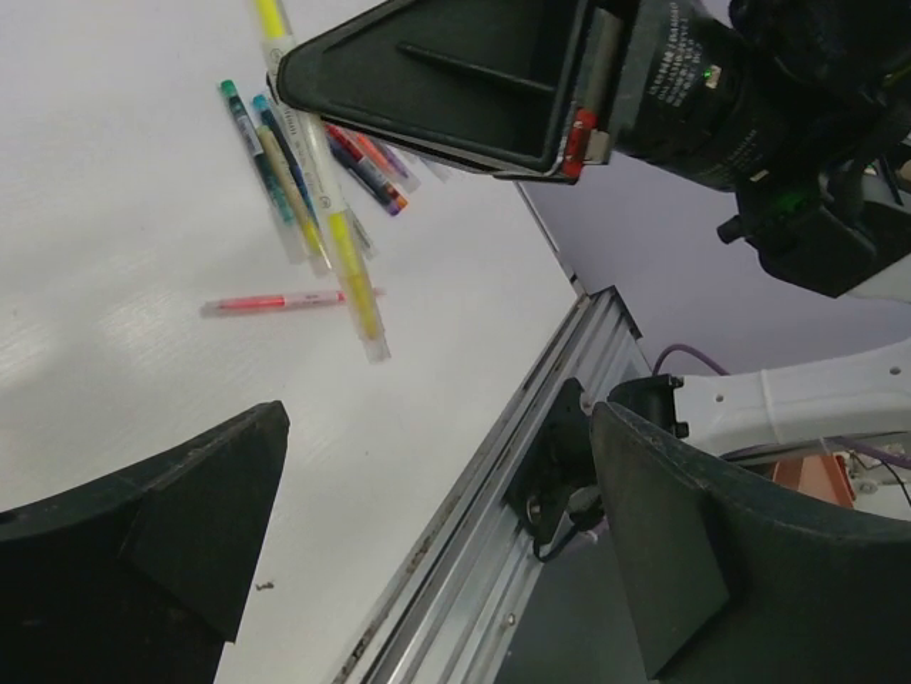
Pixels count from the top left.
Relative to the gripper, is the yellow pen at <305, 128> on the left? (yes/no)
yes
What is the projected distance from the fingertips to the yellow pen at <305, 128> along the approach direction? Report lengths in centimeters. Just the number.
6.0
